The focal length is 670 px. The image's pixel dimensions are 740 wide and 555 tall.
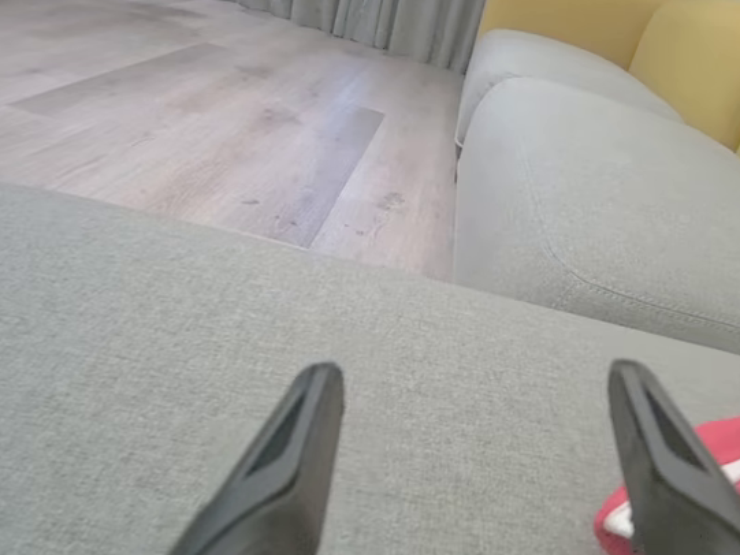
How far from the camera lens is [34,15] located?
2.363 metres

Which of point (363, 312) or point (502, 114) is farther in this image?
point (502, 114)

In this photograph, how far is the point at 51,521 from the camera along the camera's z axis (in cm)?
19.2

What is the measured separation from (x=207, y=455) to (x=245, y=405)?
3.0 cm

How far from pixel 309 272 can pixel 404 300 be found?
0.178ft

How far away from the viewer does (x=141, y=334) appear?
0.281 metres

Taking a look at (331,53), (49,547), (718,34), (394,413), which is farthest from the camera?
(331,53)

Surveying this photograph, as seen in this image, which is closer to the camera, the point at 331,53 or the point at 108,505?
the point at 108,505

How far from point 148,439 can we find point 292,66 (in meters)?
2.575

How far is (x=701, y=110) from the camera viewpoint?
5.664 feet

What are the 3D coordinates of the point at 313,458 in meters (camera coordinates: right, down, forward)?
(-0.007, 0.024, 0.089)

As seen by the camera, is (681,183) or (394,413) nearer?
(394,413)

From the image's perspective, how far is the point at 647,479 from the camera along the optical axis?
0.255ft

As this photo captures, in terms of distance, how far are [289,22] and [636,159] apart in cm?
295.2

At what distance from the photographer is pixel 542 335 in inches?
14.20

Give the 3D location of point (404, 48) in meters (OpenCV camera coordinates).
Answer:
(0.187, -1.183, 3.570)

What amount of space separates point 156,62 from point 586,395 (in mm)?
2169

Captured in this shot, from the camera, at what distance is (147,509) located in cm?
20.0

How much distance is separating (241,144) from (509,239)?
3.663ft

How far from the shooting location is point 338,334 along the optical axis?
0.309 m

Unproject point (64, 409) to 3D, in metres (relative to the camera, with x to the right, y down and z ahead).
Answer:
(-0.099, 0.044, 0.232)

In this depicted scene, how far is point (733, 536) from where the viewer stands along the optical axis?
6.5 cm

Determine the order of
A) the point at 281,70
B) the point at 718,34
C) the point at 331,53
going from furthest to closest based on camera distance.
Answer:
1. the point at 331,53
2. the point at 281,70
3. the point at 718,34
